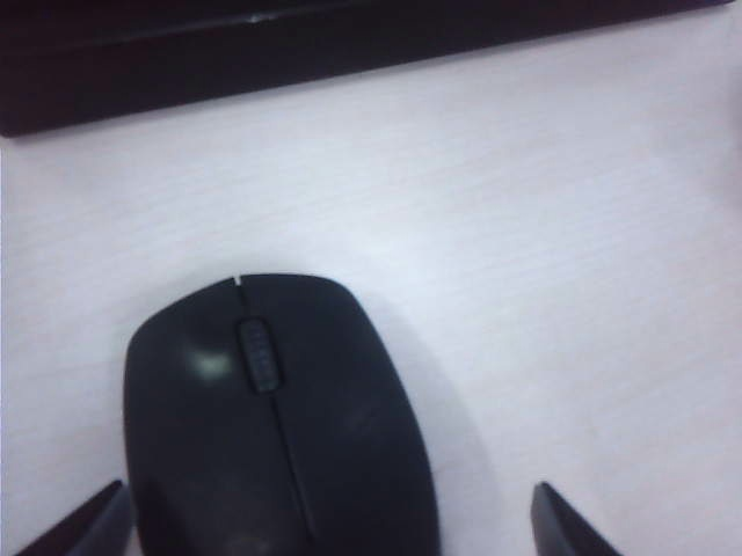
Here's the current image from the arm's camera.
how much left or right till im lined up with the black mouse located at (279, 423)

Left 12 millimeters.

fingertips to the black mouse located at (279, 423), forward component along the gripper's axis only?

17 millimeters.

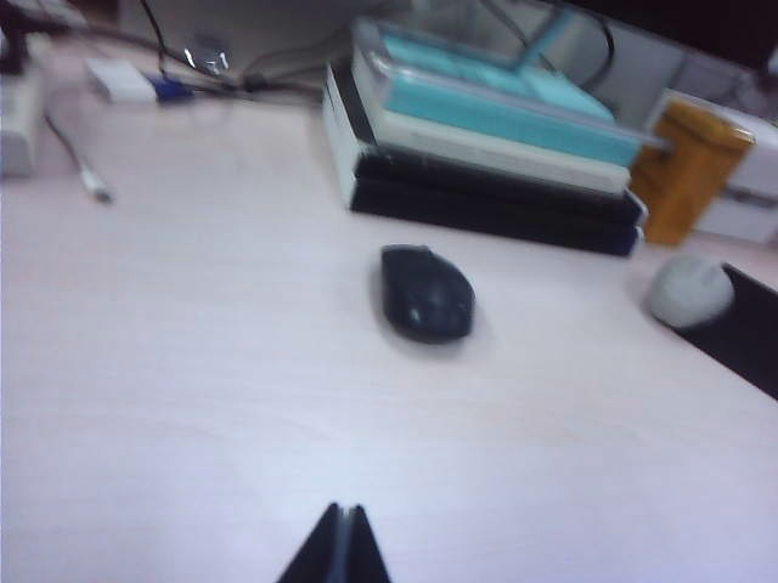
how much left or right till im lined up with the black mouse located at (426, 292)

Right 23 millimeters.

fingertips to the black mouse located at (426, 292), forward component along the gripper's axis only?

233 millimeters.

